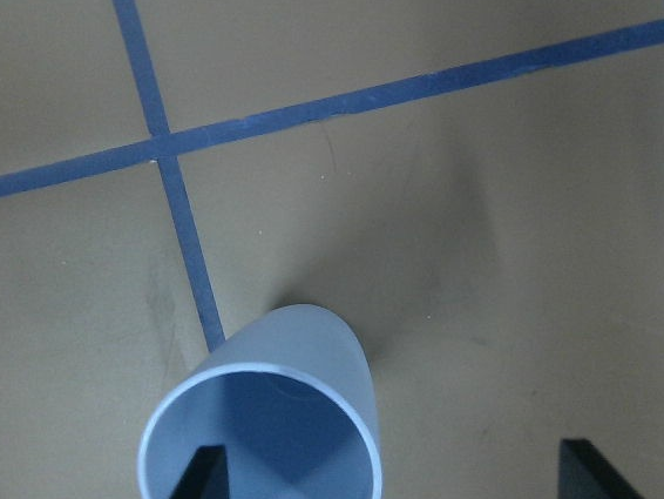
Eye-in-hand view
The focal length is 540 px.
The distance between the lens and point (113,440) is 0.294 m.
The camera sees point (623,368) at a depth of 0.256 m.
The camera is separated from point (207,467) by 0.131 m.
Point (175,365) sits 0.281 m from the camera.
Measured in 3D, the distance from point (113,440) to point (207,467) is 0.191 m.
